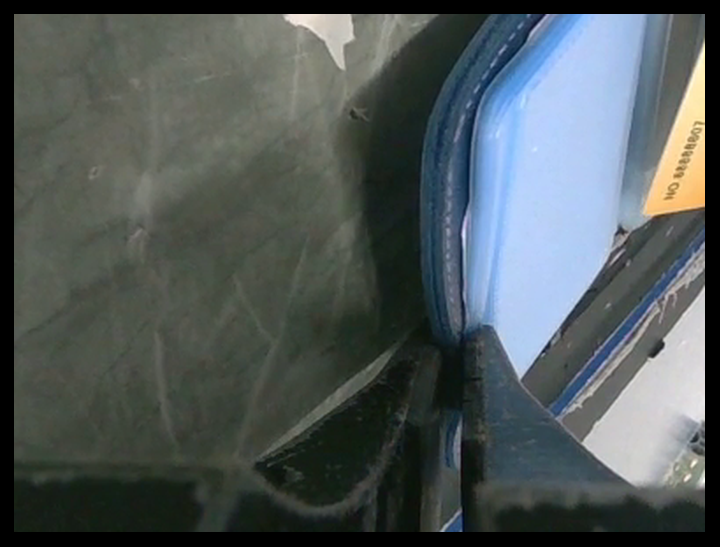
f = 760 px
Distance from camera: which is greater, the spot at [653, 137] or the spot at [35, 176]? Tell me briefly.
That's the spot at [653, 137].

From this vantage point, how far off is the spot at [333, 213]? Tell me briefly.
Looks like 118mm.

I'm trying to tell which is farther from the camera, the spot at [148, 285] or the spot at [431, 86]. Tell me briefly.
Probably the spot at [431, 86].

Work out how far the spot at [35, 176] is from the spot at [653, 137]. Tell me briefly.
Approximately 127mm.

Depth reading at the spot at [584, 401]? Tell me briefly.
Close to 280mm.

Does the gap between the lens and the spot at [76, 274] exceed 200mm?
nope

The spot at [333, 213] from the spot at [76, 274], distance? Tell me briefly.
About 40mm, straight-line.

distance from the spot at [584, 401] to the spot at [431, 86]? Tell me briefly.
I get 193mm.

